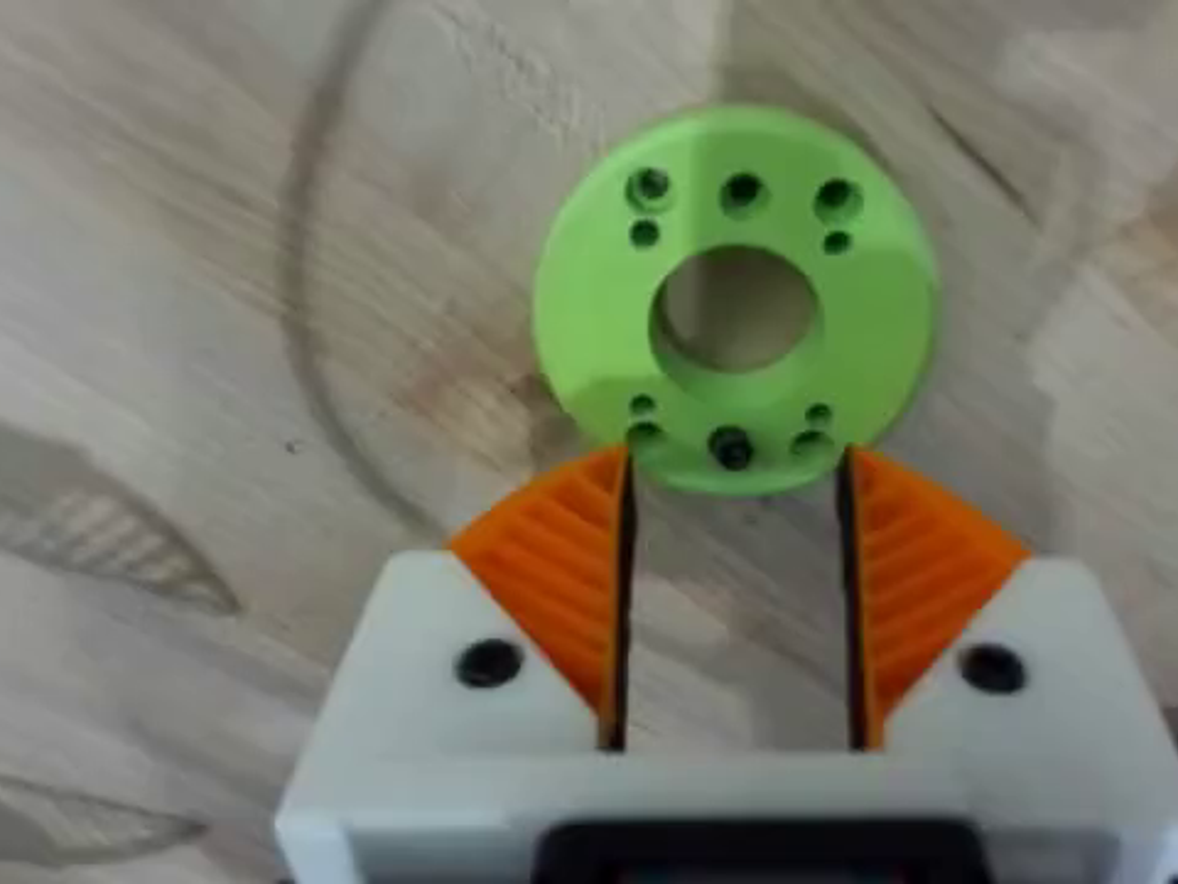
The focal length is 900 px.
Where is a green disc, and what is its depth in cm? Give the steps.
Pixel: (737, 175)
Edges: (575, 193), (902, 406)
Size in the image = √((902 - 575)² + (406 - 193)²) = 390 px
Physical size ≈ 8.5 cm
Distance from the camera = focal length · physical size / size in the image = 900 · 8.5 / 390 = 19.6 cm
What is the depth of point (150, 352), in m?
0.221
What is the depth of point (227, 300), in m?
0.214
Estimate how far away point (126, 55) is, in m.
0.190
